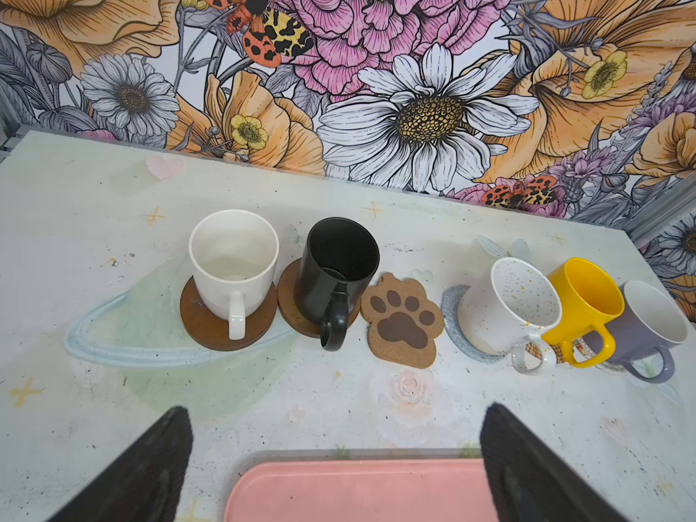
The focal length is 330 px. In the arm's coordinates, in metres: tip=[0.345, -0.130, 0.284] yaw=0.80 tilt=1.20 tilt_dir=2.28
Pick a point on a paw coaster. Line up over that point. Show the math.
Paw coaster: at (404, 320)
Where the gripper would land: (260, 513)
Offset right in the image ≈ 0.160 m
Offset up in the image ≈ 0.190 m
Image right, in the arm's axes = (cos(yaw), sin(yaw)) = (cos(0.80), sin(0.80)) = (0.697, 0.717)
Image up, in the arm's axes = (-sin(yaw), cos(yaw)) = (-0.717, 0.697)
Move = offset right × image right + offset up × image up = 0.160 × (0.697, 0.717) + 0.190 × (-0.717, 0.697) = (-0.025, 0.247) m
Target = tip + move = (0.345, -0.130) + (-0.025, 0.247) = (0.320, 0.117) m
Length of the move = √((-0.025)² + 0.247²) = 0.248 m
Lined up already (within 0.02 m)? 0.248 ≥ 0.02, so no
